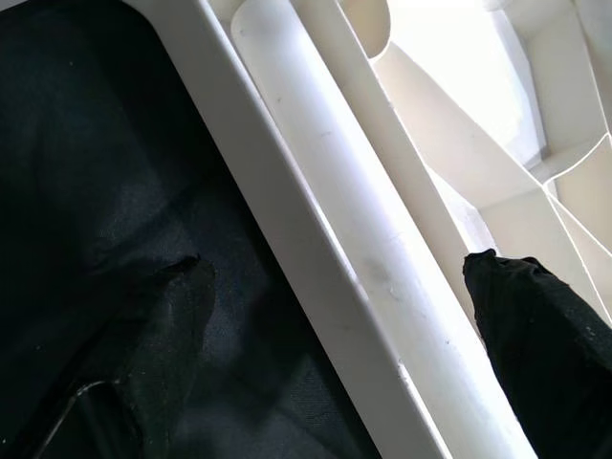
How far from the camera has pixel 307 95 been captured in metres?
0.115

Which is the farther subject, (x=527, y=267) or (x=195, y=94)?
(x=195, y=94)

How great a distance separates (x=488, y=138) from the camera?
17.1 centimetres

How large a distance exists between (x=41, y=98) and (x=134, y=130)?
0.086 feet

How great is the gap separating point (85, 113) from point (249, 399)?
0.334 ft

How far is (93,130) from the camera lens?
0.118m

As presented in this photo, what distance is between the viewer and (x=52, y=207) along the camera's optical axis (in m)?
0.109

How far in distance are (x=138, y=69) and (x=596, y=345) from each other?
5.63 inches

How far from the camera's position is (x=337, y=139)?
116 mm

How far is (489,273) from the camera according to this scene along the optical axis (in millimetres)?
91

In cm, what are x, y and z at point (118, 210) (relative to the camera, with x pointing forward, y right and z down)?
(11.7, -5.6, -0.4)

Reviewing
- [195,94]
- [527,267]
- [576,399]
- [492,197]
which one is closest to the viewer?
[576,399]

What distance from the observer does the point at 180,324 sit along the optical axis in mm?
79

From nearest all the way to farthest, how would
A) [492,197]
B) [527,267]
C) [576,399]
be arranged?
[576,399]
[527,267]
[492,197]

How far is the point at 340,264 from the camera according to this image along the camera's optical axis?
100 millimetres

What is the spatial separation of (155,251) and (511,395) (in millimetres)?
100

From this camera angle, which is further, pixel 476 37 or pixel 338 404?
pixel 476 37

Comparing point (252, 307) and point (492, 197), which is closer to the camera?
point (252, 307)

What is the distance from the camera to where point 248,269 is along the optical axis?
0.131 metres

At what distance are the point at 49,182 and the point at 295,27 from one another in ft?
0.278

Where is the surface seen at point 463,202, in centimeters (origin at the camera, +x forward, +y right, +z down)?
(19.7, 8.1, -1.1)

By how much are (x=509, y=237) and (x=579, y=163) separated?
0.070 meters

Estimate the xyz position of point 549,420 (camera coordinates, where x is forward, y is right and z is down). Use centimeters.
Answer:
(6.9, 4.4, 3.5)
